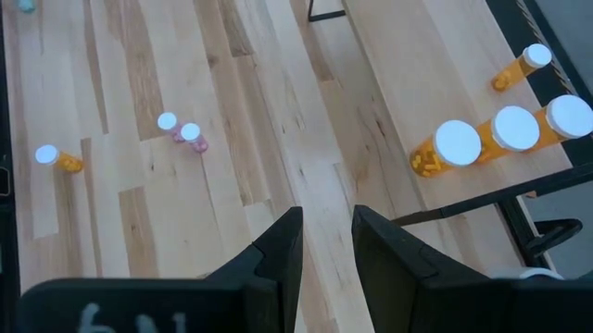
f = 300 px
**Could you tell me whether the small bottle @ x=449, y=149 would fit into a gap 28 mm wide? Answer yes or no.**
No.

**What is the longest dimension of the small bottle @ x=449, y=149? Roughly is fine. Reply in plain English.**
75 mm.

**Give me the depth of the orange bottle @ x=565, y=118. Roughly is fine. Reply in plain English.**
Estimated at 298 mm.

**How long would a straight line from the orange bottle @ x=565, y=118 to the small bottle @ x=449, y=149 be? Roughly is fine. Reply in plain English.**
Looks like 132 mm.

